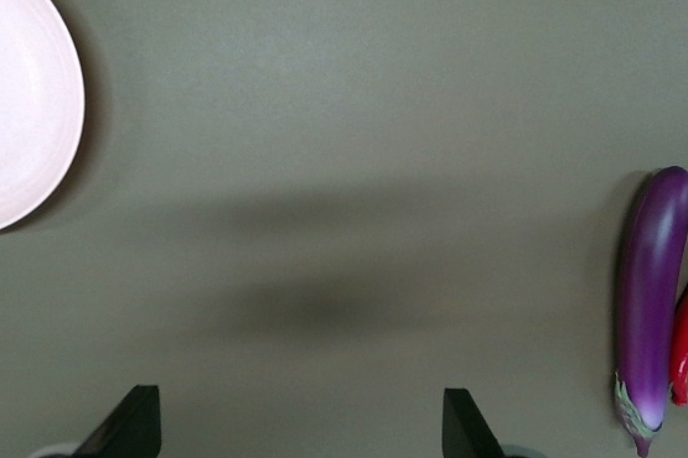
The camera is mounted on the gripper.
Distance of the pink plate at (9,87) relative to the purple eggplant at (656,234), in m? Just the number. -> 0.467
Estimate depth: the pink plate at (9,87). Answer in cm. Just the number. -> 31.4
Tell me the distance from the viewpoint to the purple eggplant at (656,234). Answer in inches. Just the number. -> 14.0
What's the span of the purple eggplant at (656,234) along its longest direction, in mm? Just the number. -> 225
